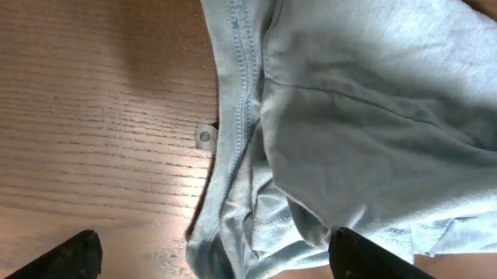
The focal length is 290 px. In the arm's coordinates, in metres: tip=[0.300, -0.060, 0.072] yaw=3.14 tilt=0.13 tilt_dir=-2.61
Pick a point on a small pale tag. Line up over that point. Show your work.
Small pale tag: pixel (207, 132)
Spot straight below the gripper: (199, 145)
Offset right in the picture: about 0.005 m
Offset up in the picture: about 0.008 m
Picture right, in the arm's axes = (cos(yaw), sin(yaw)) = (cos(3.14), sin(3.14)) = (-1.000, 0.002)
Picture up, in the arm's axes = (-sin(yaw), cos(yaw)) = (-0.002, -1.000)
Move = offset right * picture right + offset up * picture up = 0.005 * (-1.000, 0.002) + 0.008 * (-0.002, -1.000) = (-0.005, -0.008) m
New position = tip + move = (0.300, -0.060) + (-0.005, -0.008) = (0.295, -0.068) m
Length of the move = sqrt((-0.005)^2 + (-0.008)^2) = 0.009 m
Lined up before moving (within 0.02 m)? 0.009 < 0.02, so yes
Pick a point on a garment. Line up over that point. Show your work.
Garment: pixel (356, 63)
Spot straight below the gripper: (199, 145)
Offset right in the picture: about 0.087 m
Offset up in the picture: about 0.049 m
Picture right, in the arm's axes = (cos(yaw), sin(yaw)) = (cos(3.14), sin(3.14)) = (-1.000, 0.002)
Picture up, in the arm's axes = (-sin(yaw), cos(yaw)) = (-0.002, -1.000)
Move = offset right * picture right + offset up * picture up = 0.087 * (-1.000, 0.002) + 0.049 * (-0.002, -1.000) = (-0.087, -0.049) m
New position = tip + move = (0.300, -0.060) + (-0.087, -0.049) = (0.213, -0.109) m
Length of the move = sqrt((-0.087)^2 + (-0.049)^2) = 0.100 m
Lined up before moving (within 0.02 m)? 0.100 >= 0.02, so no
